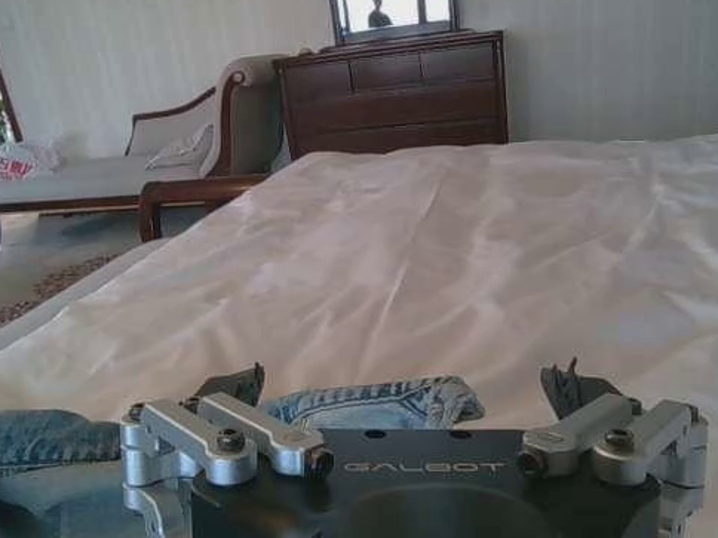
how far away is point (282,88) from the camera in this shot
The depth is 3000 millimeters.

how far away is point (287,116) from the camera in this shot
The depth is 3054 millimeters.

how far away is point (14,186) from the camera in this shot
The depth is 3322 millimeters.

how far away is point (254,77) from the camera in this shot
The depth is 2842 millimeters.

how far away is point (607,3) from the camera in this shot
The depth is 2932 millimeters.

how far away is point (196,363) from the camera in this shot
The depth is 587 millimeters.

